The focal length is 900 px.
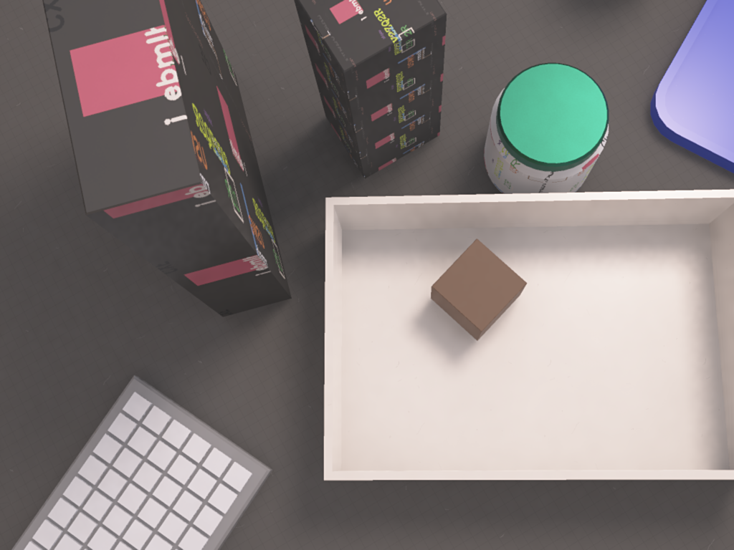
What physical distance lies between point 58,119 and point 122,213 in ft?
1.213

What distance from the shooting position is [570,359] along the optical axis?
688mm

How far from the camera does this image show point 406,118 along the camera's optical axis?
0.656 metres

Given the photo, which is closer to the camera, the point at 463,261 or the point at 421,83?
the point at 421,83

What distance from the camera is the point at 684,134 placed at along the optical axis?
0.704 meters

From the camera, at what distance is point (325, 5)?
541mm

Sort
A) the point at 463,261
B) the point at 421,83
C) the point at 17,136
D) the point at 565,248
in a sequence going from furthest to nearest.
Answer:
1. the point at 17,136
2. the point at 565,248
3. the point at 463,261
4. the point at 421,83

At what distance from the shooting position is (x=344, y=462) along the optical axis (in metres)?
0.681

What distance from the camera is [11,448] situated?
27.62 inches

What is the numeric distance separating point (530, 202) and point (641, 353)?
0.495ft

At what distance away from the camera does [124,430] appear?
2.238 ft

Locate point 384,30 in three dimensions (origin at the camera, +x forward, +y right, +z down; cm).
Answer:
(53.5, 1.0, -14.6)

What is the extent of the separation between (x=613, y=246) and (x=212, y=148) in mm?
354

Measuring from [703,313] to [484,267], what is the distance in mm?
179

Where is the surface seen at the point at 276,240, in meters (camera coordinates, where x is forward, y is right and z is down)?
(0.714, -0.072, -0.027)

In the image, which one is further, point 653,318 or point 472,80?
point 472,80

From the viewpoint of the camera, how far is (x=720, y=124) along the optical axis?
28.31 inches
